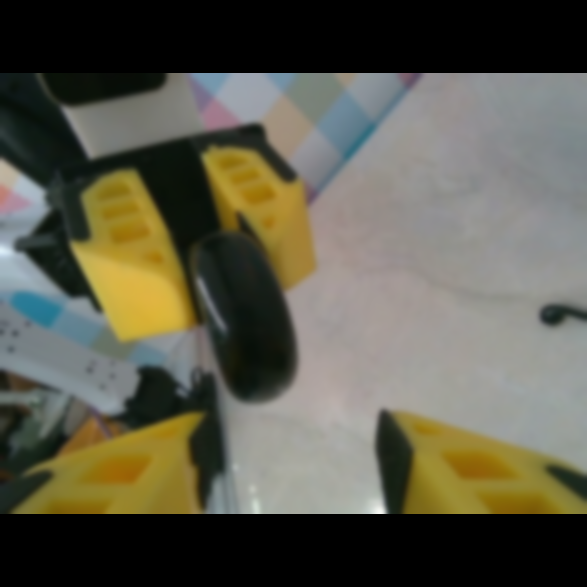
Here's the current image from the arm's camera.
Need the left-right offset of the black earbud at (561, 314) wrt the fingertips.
20.9 centimetres right
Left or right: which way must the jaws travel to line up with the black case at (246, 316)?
left
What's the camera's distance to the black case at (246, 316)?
approximately 8.2 centimetres
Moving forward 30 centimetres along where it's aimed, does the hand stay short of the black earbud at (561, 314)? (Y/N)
N
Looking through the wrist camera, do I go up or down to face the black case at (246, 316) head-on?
up
